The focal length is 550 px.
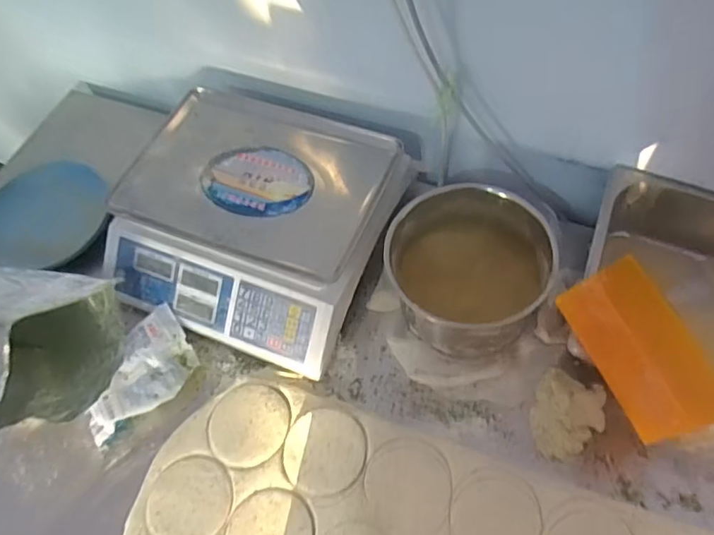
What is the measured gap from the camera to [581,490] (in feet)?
1.982

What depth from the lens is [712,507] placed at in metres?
0.571

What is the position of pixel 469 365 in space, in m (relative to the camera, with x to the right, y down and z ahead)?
(0.140, 0.122, 0.669)

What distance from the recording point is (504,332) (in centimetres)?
67.4

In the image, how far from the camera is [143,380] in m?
0.696

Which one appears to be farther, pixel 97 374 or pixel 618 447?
pixel 97 374

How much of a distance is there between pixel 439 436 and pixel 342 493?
0.420ft

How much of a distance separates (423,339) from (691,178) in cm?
41.1

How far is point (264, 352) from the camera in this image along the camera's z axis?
70.2 cm

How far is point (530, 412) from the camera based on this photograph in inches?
25.33

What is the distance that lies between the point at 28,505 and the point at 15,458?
0.056 metres

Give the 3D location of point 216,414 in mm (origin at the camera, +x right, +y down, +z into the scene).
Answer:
(-171, 181, 687)

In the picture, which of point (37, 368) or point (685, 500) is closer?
point (685, 500)

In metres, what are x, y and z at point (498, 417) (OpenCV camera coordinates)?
(0.171, 0.181, 0.645)

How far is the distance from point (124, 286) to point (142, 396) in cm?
14.2

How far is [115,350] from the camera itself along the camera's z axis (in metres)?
0.711

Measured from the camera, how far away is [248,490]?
24.97 inches

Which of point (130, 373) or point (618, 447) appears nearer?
point (618, 447)

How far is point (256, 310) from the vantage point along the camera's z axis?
70.9 cm

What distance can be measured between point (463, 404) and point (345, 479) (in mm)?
163

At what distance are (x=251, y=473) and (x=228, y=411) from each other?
0.083m
